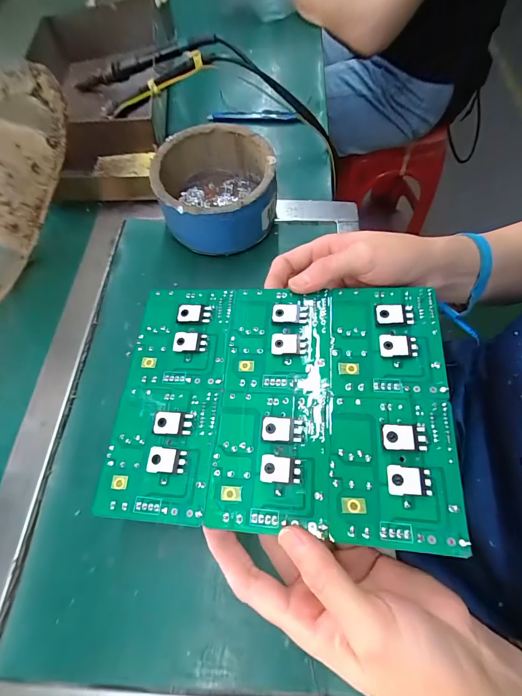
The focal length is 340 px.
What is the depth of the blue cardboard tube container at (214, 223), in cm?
36.0
